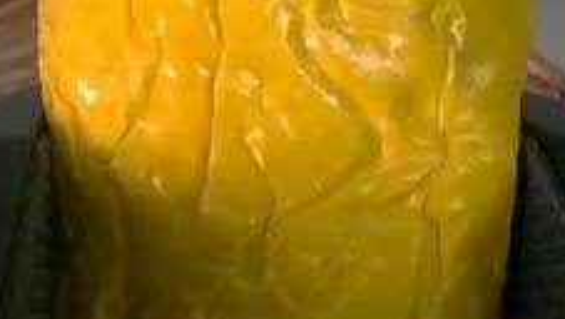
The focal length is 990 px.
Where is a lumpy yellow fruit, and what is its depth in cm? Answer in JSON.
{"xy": [282, 31], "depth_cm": 7.5}
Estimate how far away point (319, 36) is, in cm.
7.5
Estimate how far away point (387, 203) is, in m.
0.074
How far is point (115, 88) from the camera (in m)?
0.078
